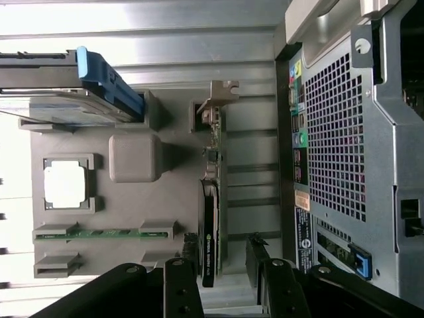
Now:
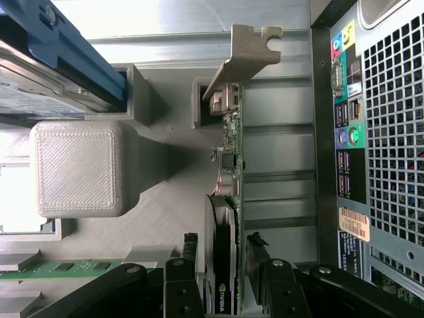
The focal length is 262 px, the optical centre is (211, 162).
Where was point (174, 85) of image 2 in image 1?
[176, 101]
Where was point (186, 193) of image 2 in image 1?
[185, 180]
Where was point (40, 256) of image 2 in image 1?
[77, 226]
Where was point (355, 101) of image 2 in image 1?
[301, 114]
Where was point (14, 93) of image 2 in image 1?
[78, 113]
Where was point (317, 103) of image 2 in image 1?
[279, 114]
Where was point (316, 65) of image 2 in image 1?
[279, 87]
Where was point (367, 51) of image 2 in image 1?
[306, 82]
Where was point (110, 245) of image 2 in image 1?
[129, 218]
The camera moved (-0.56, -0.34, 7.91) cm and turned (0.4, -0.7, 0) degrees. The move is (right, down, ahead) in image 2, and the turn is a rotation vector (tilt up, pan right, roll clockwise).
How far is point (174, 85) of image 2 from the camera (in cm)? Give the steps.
In image 1: (176, 101)
Lens distortion: small
Without the rotation = (176, 101) rotated by (-0.4, 0.7, 0) degrees = (179, 103)
Disparity in y = 103 - 85 = 18 px
Pixels from centre = 103 - 162 = -59 px
Depth = (focal length · move down - pixels from centre · move ahead) / disparity = (262 · (-0.34) - (-59) · 7.91) / 18 = (-89.08 - (-466.69)) / 18 = 377.61 / 18 = 21.0 cm
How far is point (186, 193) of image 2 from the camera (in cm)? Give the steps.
In image 1: (185, 180)
Lens distortion: small
Without the rotation = (185, 180) rotated by (-0.4, 0.7, 0) degrees = (188, 182)
Disparity in y = 182 - 193 = -11 px
Pixels from centre = 182 - 162 = 20 px
Depth = (focal length · move down - pixels from centre · move ahead) / disparity = (262 · (-0.34) - 20 · 7.91) / (-11) = (-89.08 - 158.2) / (-11) = -247.28 / (-11) = 22.5 cm
